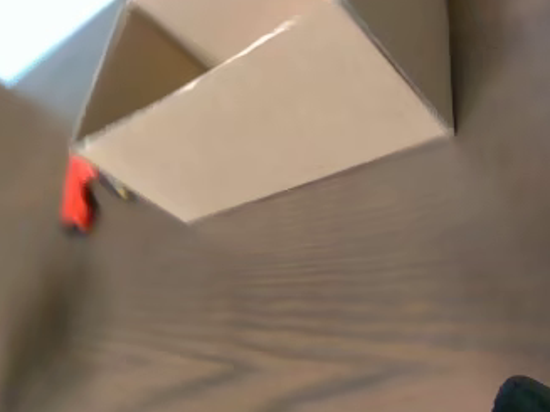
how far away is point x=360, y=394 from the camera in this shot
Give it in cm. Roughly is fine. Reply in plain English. Point x=360, y=394 has a depth from the camera of 23 centimeters.
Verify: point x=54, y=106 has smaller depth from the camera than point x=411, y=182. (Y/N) N
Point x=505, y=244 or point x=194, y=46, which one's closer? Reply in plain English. Measured from the camera, the closer of point x=194, y=46 and point x=505, y=244 is point x=505, y=244.
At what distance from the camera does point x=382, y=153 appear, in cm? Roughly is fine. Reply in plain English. The distance between the camera and point x=382, y=153 comes out to 28 centimeters.
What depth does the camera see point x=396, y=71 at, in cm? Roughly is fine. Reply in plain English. Point x=396, y=71 is at a depth of 24 centimeters.
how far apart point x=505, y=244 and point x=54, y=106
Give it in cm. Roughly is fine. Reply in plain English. distance from point x=505, y=244 to point x=54, y=106 is roughly 66 centimeters
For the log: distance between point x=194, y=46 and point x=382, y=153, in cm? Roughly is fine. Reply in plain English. The estimated distance from point x=382, y=153 to point x=194, y=46 is 20 centimeters.
